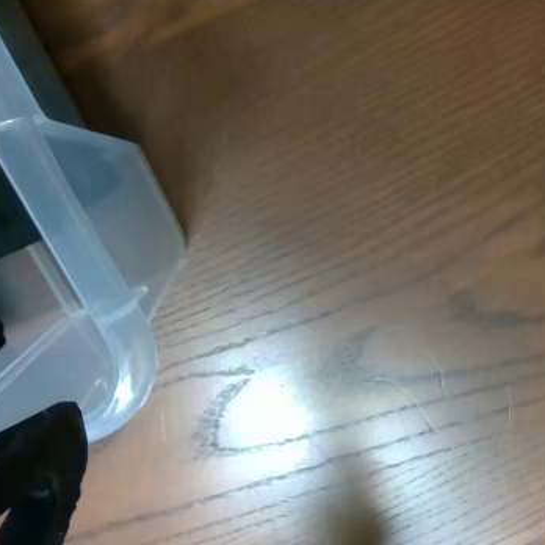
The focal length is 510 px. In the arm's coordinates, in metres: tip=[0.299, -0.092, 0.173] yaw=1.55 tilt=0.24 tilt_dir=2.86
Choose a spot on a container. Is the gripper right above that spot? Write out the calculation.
Container: pixel (71, 324)
Spot straight below the gripper: (317, 257)
Offset right in the image ≈ -0.136 m
Offset up in the image ≈ -0.037 m
Image right, in the arm's axes = (cos(yaw), sin(yaw)) = (cos(1.55), sin(1.55)) = (0.021, 1.000)
Image up, in the arm's axes = (-sin(yaw), cos(yaw)) = (-1.000, 0.021)
Move = offset right × image right + offset up × image up = -0.136 × (0.021, 1.000) + (-0.037) × (-1.000, 0.021) = (0.034, -0.137) m
New position = tip + move = (0.299, -0.092) + (0.034, -0.137) = (0.333, -0.229) m
Distance to move = √(0.034² + (-0.137)²) = 0.141 m
Lined up (within 0.02 m)? 0.141 ≥ 0.02, so no
